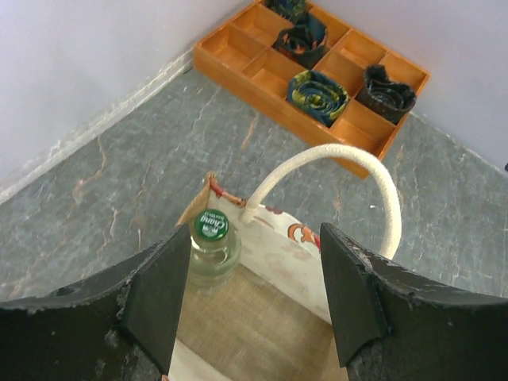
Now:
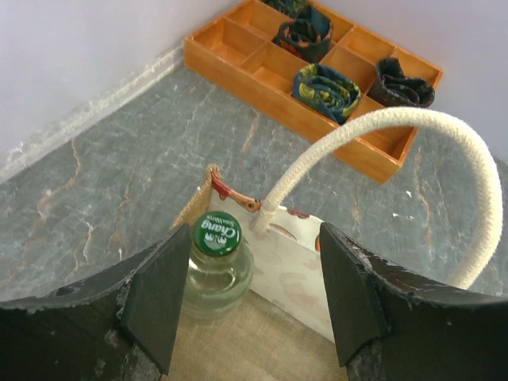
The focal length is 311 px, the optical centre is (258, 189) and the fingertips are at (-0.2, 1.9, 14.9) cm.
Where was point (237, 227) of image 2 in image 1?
[226, 220]
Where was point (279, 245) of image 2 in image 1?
[262, 232]
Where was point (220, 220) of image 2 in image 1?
[214, 215]
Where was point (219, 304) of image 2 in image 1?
[216, 274]
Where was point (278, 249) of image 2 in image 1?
[261, 235]
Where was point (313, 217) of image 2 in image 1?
[285, 213]
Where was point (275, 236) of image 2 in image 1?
[258, 226]
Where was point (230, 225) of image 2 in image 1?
[221, 219]
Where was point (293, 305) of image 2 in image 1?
[276, 279]
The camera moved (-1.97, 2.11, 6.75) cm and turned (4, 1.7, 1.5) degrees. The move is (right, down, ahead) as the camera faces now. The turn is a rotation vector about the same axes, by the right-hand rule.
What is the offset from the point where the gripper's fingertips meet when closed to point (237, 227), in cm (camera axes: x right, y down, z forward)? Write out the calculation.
Match in image 1: (226, 220)
Lens distortion: small
Without the rotation = (226, 220) rotated by (-4, -1.7, -1.5) degrees = (217, 243)
Shift in x = 217 - 237 = -20 px
Pixels from centre = 217 - 258 = -41 px
Depth = (focal length * move right - pixels from centre * move ahead) / shift = (311 * (-1.97) - (-41) * 6.75) / (-20) = (-612.67 - (-276.75)) / (-20) = -335.92 / (-20) = 16.8 cm
Right of the camera = (x - centre x) * depth / focal length = (237 - 258) * 16.8 / 311 = -1.1 cm
Down from the camera = (y - centre y) * depth / focal length = (227 - 189) * 16.8 / 311 = 2.1 cm
Offset = (right, down, depth) - fingertips = (-1.1, 2.1, 16.8) - (-0.2, 1.9, 14.9) = (-0.9, 0.2, 1.9) cm
Between the fingers? maybe
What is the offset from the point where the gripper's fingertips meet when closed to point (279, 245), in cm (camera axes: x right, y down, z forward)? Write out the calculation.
Match in image 1: (262, 232)
Lens distortion: small
Without the rotation = (262, 232) rotated by (-4, -1.7, -1.5) degrees = (254, 254)
Shift in x = 254 - 279 = -25 px
Pixels from centre = 254 - 258 = -4 px
Depth = (focal length * move right - pixels from centre * move ahead) / shift = (311 * (-1.97) - (-4) * 6.75) / (-25) = (-612.67 - (-27)) / (-25) = -585.67 / (-25) = 23.4 cm
Right of the camera = (x - centre x) * depth / focal length = (279 - 258) * 23.4 / 311 = 1.6 cm
Down from the camera = (y - centre y) * depth / focal length = (245 - 189) * 23.4 / 311 = 4.2 cm
Offset = (right, down, depth) - fingertips = (1.6, 4.2, 23.4) - (-0.2, 1.9, 14.9) = (1.8, 2.3, 8.5) cm
Between the fingers? no
